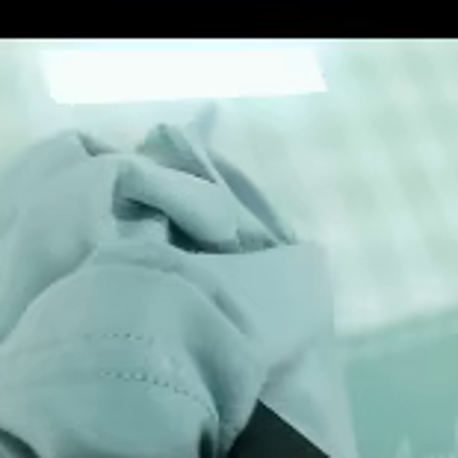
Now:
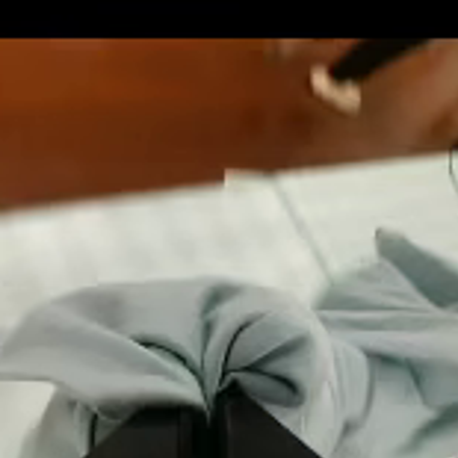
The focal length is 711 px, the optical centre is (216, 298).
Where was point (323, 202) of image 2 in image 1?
out of view
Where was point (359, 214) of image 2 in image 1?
out of view
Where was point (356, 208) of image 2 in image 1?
out of view
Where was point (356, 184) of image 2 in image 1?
out of view
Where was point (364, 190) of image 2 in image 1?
out of view
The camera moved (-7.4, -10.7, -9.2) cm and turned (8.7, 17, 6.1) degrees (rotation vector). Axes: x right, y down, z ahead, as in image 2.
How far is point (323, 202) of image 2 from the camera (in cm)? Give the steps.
Same point in image 1: out of view, so can't triangulate
Depth by eye ~ 107.1 cm
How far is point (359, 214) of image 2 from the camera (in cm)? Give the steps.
Same point in image 1: out of view, so can't triangulate
Depth by eye ~ 111.2 cm
